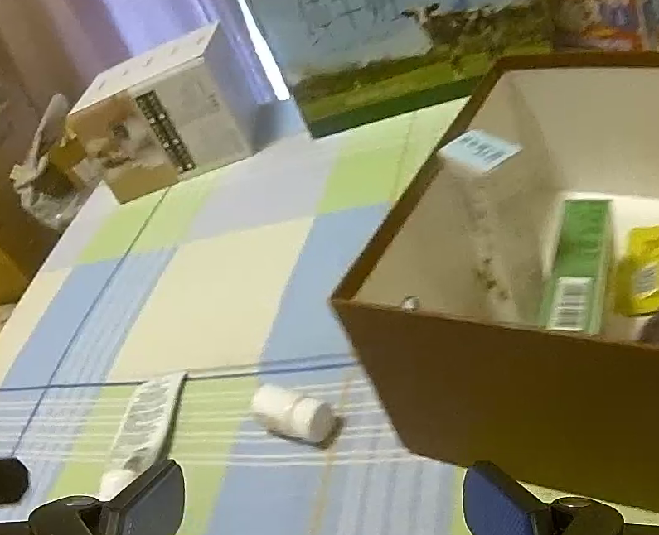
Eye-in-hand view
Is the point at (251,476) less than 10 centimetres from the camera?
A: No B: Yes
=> A
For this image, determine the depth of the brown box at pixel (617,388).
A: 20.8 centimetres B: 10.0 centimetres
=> A
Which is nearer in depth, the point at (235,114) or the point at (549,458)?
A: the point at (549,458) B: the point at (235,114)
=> A
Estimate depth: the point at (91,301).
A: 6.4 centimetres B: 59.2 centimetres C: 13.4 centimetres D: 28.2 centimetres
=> B
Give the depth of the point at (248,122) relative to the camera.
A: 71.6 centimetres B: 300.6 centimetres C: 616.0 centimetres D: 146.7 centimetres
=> A
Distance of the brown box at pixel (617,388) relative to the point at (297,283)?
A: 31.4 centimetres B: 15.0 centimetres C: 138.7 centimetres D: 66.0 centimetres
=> A
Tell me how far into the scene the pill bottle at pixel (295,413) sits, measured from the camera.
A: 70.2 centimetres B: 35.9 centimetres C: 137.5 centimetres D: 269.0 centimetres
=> B
